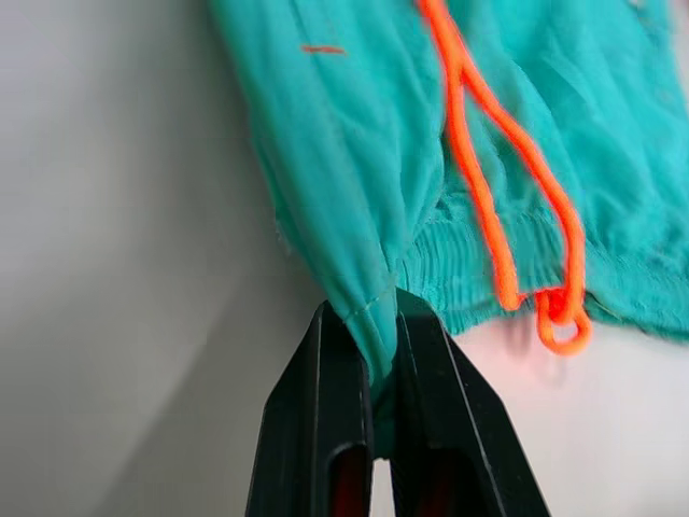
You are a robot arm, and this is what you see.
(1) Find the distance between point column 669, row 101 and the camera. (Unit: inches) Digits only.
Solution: 7.9
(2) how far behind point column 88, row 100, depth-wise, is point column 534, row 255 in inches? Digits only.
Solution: 0.9
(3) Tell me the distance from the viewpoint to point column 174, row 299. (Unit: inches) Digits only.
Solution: 3.6
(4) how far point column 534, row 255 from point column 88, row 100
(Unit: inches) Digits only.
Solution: 4.8
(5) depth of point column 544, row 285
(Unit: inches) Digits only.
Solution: 4.7
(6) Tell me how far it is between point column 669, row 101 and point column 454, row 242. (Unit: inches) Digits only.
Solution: 6.9
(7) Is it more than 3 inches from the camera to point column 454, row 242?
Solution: Yes.
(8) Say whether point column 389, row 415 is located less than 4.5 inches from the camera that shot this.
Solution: Yes.
